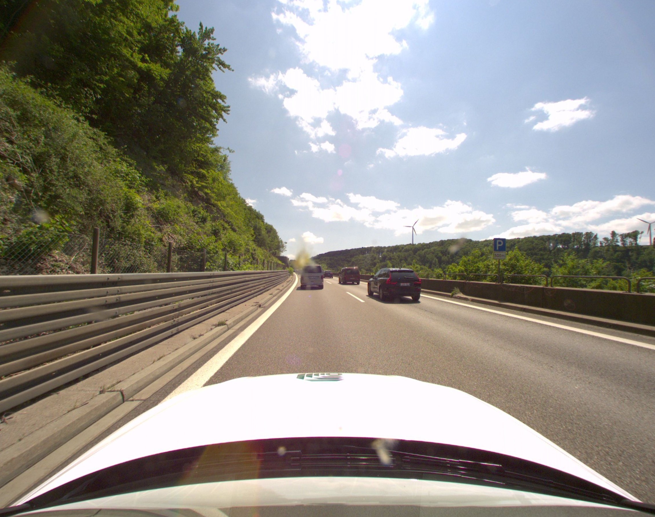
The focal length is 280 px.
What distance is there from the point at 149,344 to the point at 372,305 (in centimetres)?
873

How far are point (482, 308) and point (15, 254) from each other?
1343 centimetres

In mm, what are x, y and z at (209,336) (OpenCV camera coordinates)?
(-2580, 1678, 5918)

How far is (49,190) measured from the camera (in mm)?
6625

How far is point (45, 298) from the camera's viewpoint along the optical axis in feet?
9.60

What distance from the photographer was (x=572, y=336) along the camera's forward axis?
20.7ft

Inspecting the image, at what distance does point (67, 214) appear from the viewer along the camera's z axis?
22.7 feet

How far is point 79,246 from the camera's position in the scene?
7.24 metres

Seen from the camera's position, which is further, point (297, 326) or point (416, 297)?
point (416, 297)

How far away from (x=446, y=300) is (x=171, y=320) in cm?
1210

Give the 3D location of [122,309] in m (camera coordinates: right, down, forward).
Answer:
(-3.19, 0.79, 4.18)

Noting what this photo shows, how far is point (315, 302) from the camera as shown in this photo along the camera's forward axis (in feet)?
42.9

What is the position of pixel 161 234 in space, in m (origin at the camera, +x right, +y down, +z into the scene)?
(-7.39, -1.05, 12.15)

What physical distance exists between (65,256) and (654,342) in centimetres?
1282

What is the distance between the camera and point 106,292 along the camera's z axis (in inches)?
150

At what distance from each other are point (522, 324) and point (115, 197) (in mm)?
12165

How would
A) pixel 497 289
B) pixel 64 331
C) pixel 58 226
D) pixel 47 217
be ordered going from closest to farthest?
pixel 64 331
pixel 58 226
pixel 47 217
pixel 497 289

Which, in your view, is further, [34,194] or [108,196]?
[108,196]

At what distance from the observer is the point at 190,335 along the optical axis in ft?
19.4

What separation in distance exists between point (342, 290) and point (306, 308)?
949 centimetres

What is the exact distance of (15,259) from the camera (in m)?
5.26

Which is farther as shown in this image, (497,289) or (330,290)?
(330,290)

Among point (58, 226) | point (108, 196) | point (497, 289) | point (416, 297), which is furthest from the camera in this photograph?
point (416, 297)
